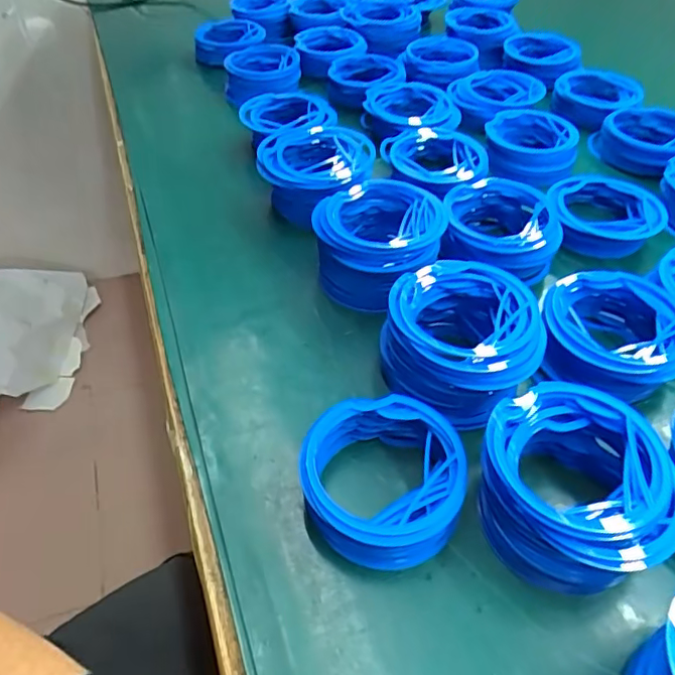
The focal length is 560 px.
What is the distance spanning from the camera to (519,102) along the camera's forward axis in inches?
26.80

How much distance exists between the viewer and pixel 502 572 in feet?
1.08

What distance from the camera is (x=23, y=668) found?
26.2 centimetres

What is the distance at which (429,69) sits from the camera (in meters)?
0.74

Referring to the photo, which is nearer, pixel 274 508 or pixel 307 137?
pixel 274 508

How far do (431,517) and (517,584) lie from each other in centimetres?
6.7

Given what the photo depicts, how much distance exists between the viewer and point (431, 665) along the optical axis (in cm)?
29.4

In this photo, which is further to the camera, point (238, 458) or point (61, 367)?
point (61, 367)

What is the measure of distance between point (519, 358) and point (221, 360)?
224mm

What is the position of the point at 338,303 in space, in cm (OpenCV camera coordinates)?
(0.0, -2.8, 47.2)

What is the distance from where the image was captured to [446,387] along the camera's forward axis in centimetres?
37.8

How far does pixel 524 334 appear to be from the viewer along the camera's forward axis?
37.5 cm

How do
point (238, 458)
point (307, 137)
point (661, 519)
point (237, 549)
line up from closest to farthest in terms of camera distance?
point (661, 519) → point (237, 549) → point (238, 458) → point (307, 137)

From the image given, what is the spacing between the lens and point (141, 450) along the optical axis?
132.8 cm

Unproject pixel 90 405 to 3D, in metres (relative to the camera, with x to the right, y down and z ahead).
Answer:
(-0.591, 0.163, 1.348)

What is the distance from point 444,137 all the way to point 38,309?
115.2 centimetres

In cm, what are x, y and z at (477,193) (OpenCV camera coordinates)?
(12.7, -13.1, 51.4)

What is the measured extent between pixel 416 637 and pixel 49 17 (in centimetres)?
112.5

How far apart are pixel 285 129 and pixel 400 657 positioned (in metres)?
0.48

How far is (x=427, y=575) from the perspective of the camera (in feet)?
1.06

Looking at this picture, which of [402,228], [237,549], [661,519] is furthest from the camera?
[402,228]

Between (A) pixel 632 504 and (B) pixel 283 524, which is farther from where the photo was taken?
(B) pixel 283 524

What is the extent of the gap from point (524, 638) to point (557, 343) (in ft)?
0.67
